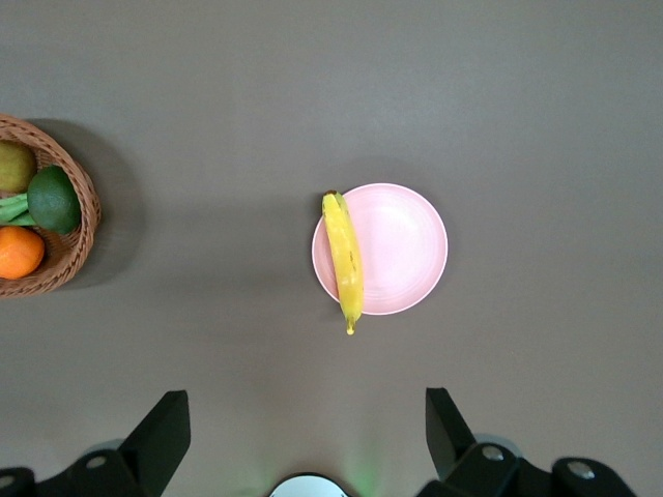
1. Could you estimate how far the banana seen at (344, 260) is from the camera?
I'd say 0.549 metres.
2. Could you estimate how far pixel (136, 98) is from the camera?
I'd say 0.553 metres.
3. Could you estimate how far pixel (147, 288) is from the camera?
I'd say 0.619 metres.
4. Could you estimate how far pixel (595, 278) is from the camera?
I'd say 0.613 metres.
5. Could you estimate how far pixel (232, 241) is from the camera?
I'd say 0.601 metres.
